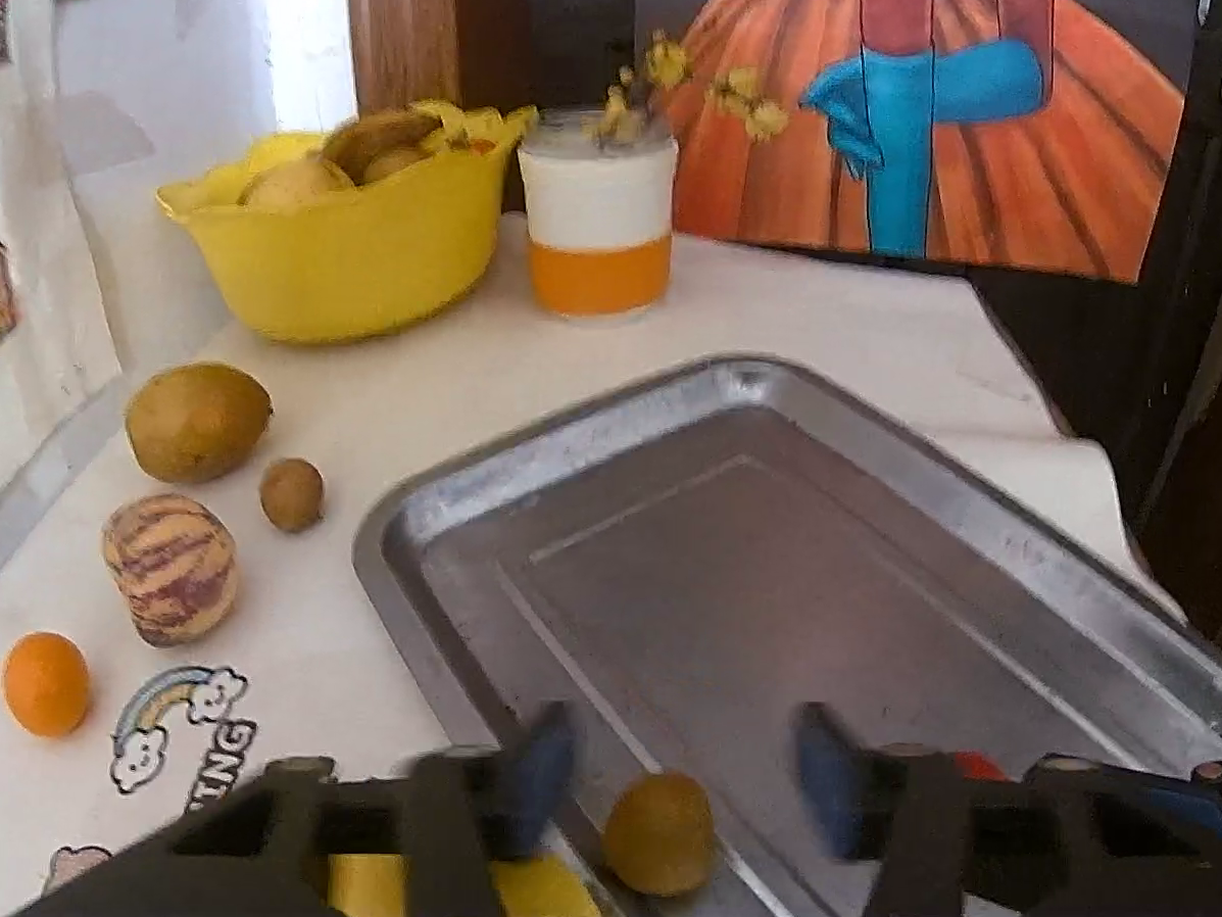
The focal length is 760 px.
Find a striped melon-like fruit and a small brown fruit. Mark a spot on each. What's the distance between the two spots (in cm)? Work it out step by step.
Striped melon-like fruit: pixel (168, 570), depth ≈ 19.1 cm
Small brown fruit: pixel (658, 832), depth ≈ 15.4 cm
Offset in the image plane ≈ 16.0 cm
Depth offset = 19.1 - 15.4 = 3.7 cm
Total distance = √(offset in the image plane² + depth offset²) = √(16.0² + 3.7²) = 16.4 cm
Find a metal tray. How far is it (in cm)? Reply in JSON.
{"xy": [934, 564], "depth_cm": 24.9}
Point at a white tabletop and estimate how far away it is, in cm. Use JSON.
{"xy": [330, 619], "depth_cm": 22.8}
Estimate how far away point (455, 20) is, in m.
0.391
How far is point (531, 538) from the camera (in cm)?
25.9
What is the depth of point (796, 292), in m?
0.424
